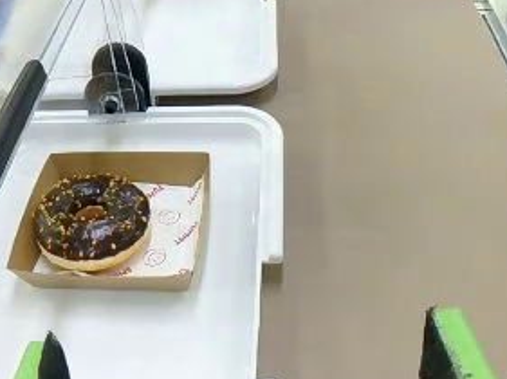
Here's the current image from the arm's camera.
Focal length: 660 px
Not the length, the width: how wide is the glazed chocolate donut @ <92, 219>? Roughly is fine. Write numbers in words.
eighty-eight millimetres
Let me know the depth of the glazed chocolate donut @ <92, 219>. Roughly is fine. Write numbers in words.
five hundred five millimetres
